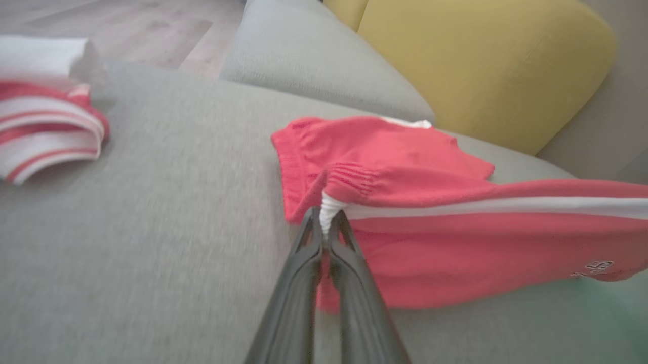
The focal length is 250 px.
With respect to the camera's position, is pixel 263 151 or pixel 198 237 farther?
pixel 263 151

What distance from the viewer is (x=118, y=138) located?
19.2 centimetres

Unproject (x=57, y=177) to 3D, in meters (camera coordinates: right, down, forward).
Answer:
(-0.172, -0.010, 0.152)

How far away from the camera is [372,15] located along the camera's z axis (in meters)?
1.238

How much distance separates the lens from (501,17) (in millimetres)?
572

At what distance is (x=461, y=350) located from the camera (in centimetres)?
15.4

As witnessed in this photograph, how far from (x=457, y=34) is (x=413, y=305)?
32.21 inches

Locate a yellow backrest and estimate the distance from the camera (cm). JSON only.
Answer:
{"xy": [480, 65], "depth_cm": 60.8}

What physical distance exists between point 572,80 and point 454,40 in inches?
12.28

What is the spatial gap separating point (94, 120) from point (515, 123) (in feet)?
2.620

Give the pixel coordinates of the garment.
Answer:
[385,146]

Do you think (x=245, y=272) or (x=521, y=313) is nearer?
(x=245, y=272)

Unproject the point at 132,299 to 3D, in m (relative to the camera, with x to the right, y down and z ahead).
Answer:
(-0.096, 0.054, 0.121)

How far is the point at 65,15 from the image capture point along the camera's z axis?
1.217 meters

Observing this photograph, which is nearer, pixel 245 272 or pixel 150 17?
pixel 245 272

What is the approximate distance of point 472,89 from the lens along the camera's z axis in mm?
624

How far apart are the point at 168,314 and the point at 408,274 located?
5.26 inches

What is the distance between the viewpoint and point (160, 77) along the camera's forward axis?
0.950 feet

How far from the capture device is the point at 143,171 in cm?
17.6
